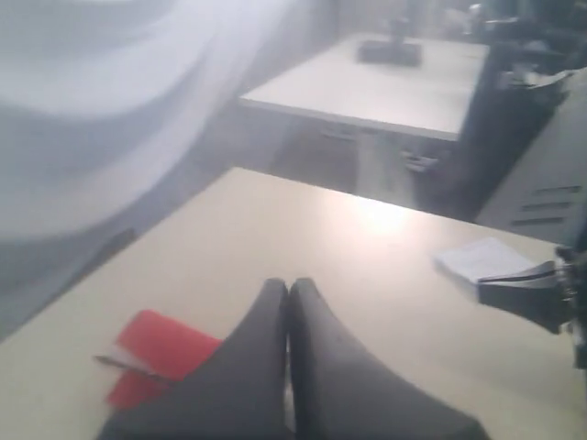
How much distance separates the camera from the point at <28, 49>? roughly 93.9 cm
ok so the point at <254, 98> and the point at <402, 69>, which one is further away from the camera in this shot the point at <402, 69>
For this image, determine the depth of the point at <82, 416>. roughly 52.8 cm
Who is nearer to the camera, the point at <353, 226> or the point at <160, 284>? the point at <160, 284>
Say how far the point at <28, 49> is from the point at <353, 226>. roughly 75.8 cm
